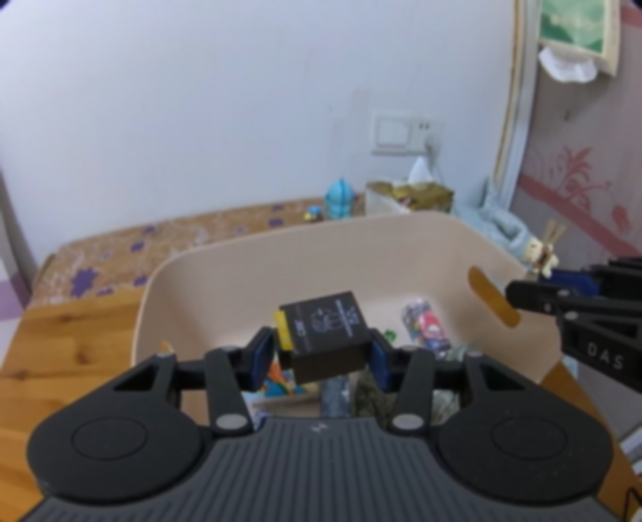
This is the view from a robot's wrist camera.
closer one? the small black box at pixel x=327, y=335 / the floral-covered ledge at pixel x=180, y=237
the small black box
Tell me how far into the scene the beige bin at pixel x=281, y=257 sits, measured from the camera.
26.7 cm
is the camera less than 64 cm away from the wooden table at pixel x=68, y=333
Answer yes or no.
yes
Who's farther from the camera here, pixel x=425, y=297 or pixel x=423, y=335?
pixel x=425, y=297
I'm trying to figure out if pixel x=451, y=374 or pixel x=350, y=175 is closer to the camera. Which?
pixel x=451, y=374
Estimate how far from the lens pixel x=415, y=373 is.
8.6 cm
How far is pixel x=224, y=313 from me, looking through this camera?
27.7 cm
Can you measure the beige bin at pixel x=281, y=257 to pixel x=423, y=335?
16.2 cm
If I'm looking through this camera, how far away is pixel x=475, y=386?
7.2 cm
